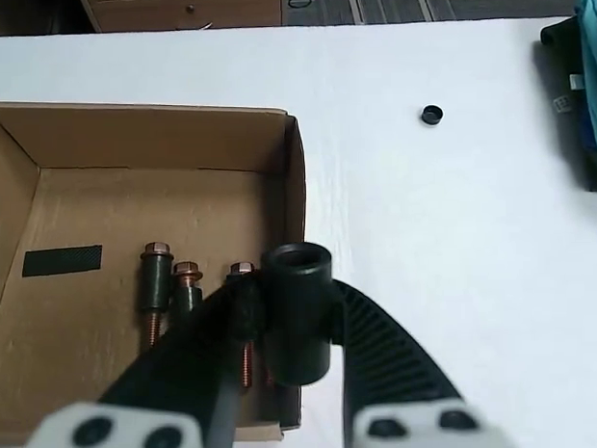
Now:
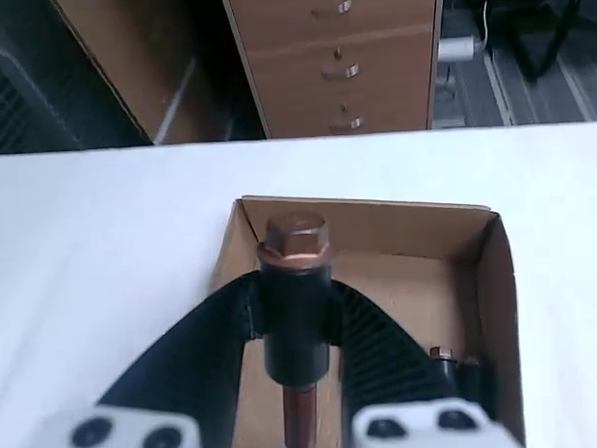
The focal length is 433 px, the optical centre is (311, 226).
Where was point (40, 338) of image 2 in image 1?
out of view
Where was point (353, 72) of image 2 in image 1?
out of view
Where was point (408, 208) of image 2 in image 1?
[198, 113]
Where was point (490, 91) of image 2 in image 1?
out of view
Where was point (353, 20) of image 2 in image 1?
out of view
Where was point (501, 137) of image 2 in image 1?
[319, 35]
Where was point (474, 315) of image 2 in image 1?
[280, 227]
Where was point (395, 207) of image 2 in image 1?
[182, 112]
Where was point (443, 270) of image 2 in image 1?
[251, 182]
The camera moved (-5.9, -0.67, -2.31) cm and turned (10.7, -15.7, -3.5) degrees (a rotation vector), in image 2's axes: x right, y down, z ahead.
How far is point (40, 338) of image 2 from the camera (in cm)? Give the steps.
Match in image 1: out of view, so can't triangulate
Estimated depth: about 36.8 cm
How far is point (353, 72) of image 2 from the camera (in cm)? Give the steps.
Match in image 1: out of view, so can't triangulate
Estimated depth: about 111.1 cm
